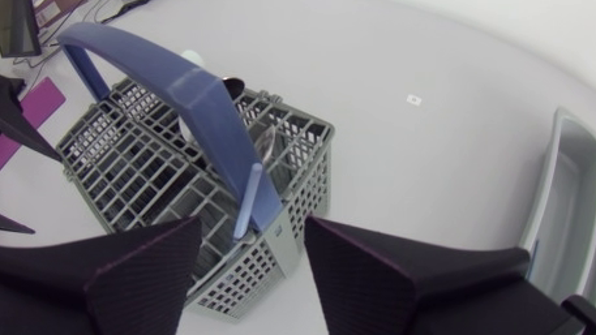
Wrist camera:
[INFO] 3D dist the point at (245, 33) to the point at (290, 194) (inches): 17
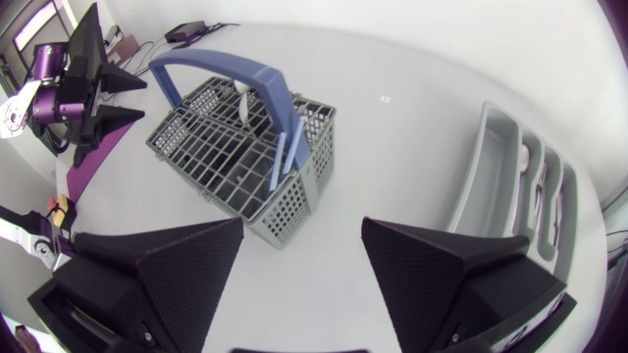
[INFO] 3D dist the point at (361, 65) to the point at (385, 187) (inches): 13
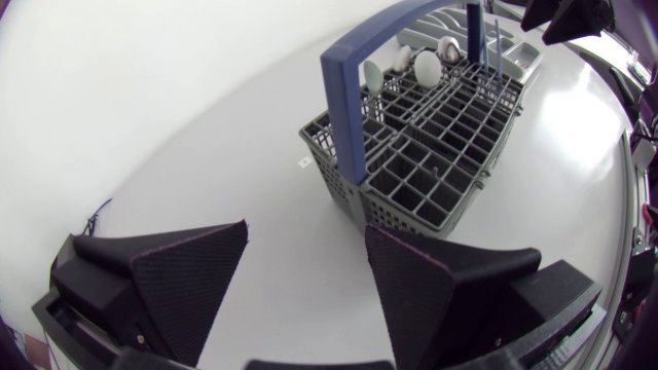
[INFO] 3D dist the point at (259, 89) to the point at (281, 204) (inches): 14
